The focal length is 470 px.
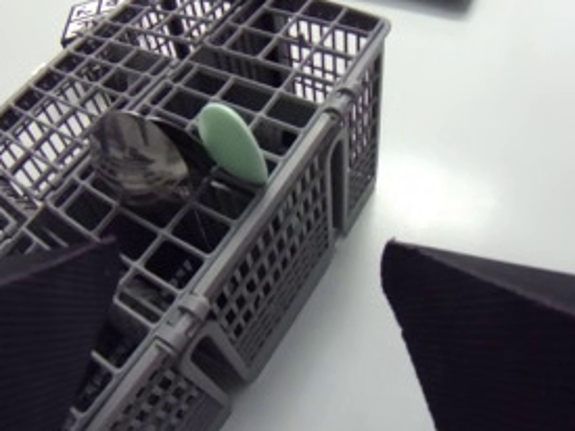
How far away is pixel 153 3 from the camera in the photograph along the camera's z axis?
9.24 inches

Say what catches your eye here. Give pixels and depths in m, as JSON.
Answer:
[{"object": "green utensil", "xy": [228, 139], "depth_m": 0.144}]

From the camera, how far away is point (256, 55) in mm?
210

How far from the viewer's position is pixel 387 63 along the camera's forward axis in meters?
0.359

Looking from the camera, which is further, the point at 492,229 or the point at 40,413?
the point at 492,229

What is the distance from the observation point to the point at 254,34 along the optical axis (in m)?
0.205

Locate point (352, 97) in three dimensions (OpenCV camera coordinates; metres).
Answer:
(0.025, -0.045, 0.177)

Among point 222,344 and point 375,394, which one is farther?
point 375,394

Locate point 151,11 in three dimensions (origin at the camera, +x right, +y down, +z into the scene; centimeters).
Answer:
(-7.5, -11.1, 23.5)

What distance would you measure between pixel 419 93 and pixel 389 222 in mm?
116

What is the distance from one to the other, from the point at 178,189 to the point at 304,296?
0.377 ft

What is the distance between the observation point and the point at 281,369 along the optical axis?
0.786ft

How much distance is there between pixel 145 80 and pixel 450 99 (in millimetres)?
230

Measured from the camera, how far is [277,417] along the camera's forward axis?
0.741 ft

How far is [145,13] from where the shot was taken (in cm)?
23.3

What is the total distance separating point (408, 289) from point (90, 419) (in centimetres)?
9.3

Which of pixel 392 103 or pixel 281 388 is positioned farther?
pixel 392 103

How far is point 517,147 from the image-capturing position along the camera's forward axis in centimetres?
29.9
